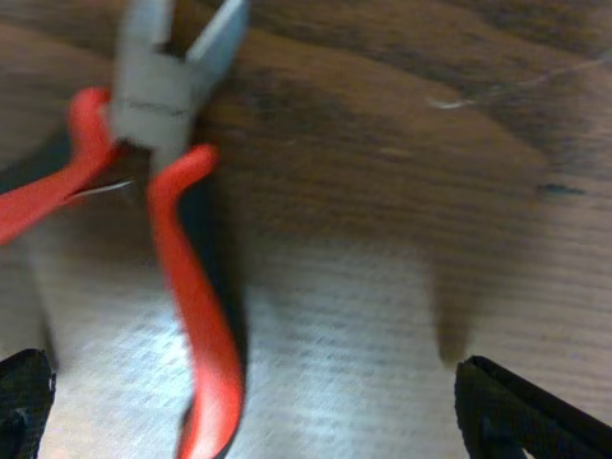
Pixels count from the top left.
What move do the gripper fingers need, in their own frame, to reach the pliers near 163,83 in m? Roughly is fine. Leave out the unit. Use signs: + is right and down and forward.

-0.02, -0.06, 0.01

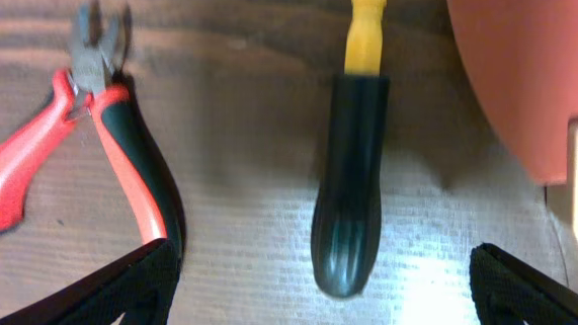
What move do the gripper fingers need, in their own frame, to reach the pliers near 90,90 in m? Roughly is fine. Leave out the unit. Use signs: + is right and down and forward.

-0.09, -0.04, 0.04

